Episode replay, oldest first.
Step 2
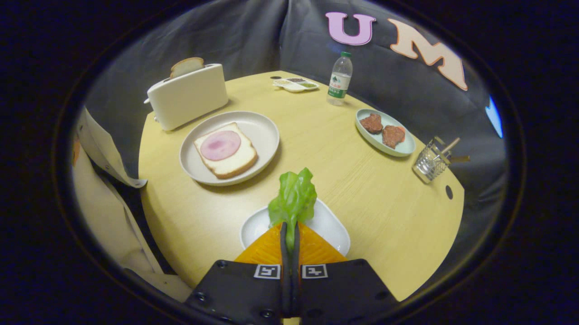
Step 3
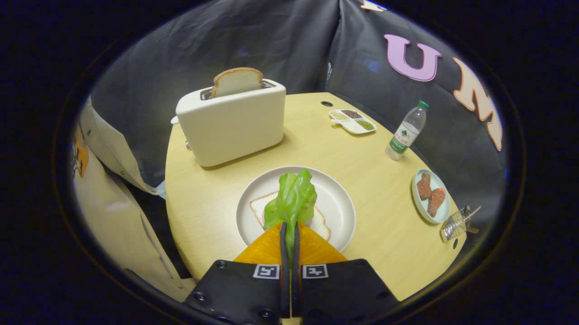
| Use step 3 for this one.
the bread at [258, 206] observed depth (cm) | 23.1 |
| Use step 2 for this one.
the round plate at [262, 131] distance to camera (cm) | 31.5 |
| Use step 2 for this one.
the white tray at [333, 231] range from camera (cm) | 20.3 |
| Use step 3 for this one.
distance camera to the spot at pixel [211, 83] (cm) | 55.6 |
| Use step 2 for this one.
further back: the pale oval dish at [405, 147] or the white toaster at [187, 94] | pale oval dish |
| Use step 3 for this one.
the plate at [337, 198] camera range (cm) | 26.8 |
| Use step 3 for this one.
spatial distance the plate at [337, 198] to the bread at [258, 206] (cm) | 14.5 |
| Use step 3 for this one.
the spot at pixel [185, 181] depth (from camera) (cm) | 26.8 |
